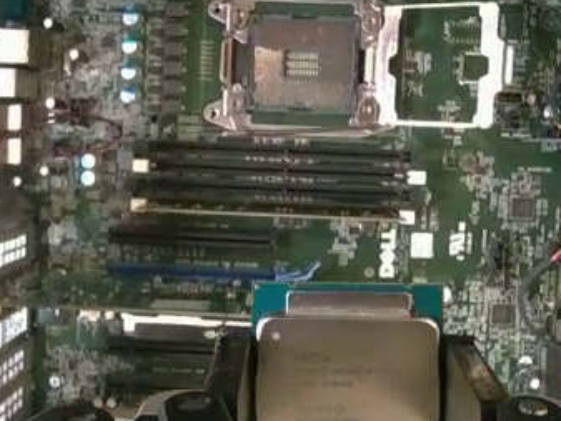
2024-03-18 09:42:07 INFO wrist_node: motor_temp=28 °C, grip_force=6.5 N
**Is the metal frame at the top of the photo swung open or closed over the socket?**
Swung open

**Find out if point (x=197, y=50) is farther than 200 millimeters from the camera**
yes

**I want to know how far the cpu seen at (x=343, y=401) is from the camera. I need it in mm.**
157 millimeters.

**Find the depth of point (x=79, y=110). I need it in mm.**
Its depth is about 348 millimeters.

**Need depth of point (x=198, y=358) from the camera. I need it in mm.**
366 millimeters, roughly.

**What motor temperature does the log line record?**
28 °C

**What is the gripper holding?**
A computer processor (CPU)

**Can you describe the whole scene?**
A black gripper holds a CPU with a metal lid above a green Dell computer motherboard. Near the top of the board is a socket with its metal frame open, and below it are long black slots and a blue one. Metal ports line the left edge.

